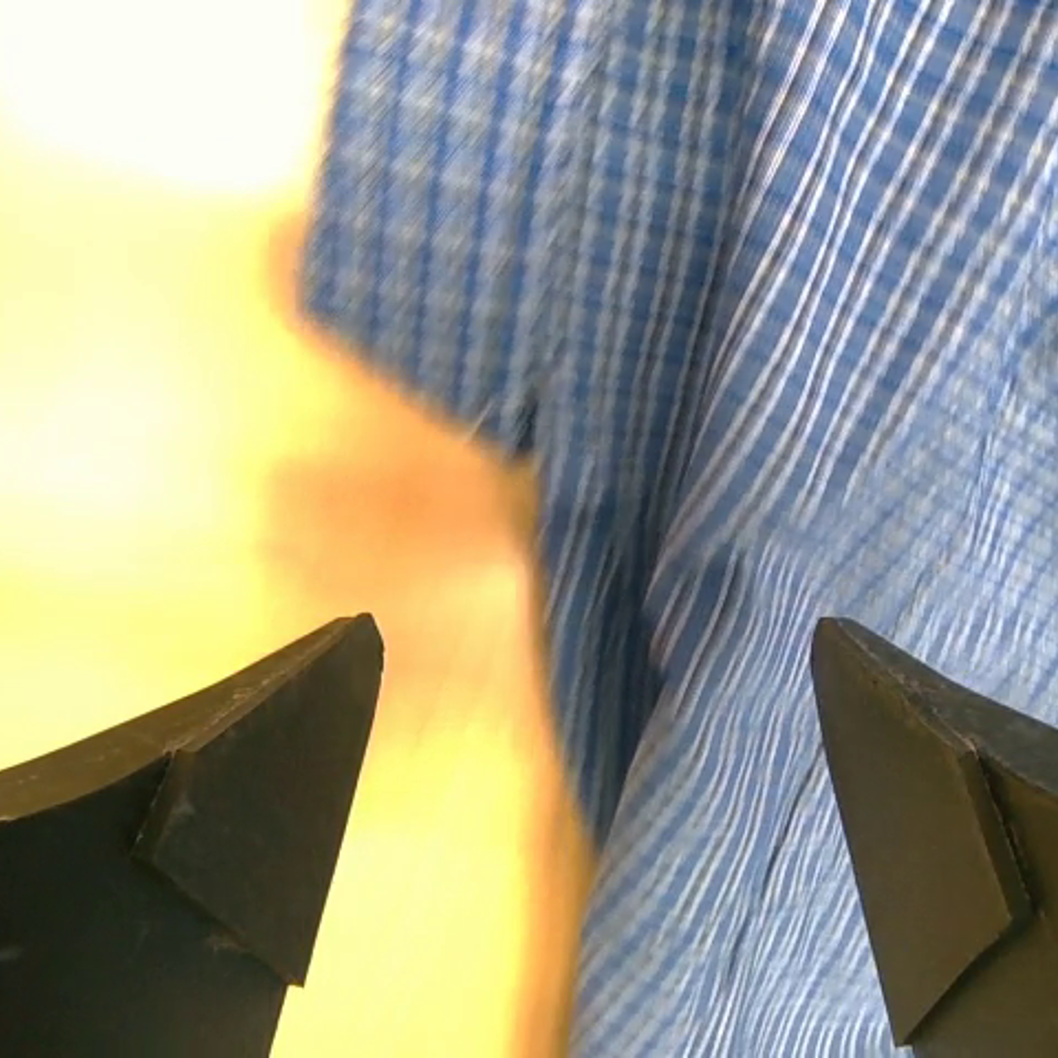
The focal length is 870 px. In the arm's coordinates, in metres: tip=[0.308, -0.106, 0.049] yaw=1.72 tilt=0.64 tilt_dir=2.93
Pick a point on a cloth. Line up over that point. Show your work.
Cloth: pixel (902, 318)
Where the gripper would land: (561, 577)
Offset right in the image: about 0.064 m
Offset up in the image: about 0.051 m
Image right, in the arm's axes = (cos(yaw), sin(yaw)) = (cos(1.72), sin(1.72)) = (-0.149, 0.989)
Image up, in the arm's axes = (-sin(yaw), cos(yaw)) = (-0.989, -0.149)
Move = offset right * image right + offset up * image up = 0.064 * (-0.149, 0.989) + 0.051 * (-0.989, -0.149) = (-0.060, 0.056) m
New position = tip + move = (0.308, -0.106) + (-0.060, 0.056) = (0.248, -0.050) m
Distance to move = sqrt((-0.060)^2 + 0.056^2) = 0.082 m
Already lined up (within 0.02 m)? 0.082 >= 0.02, so no
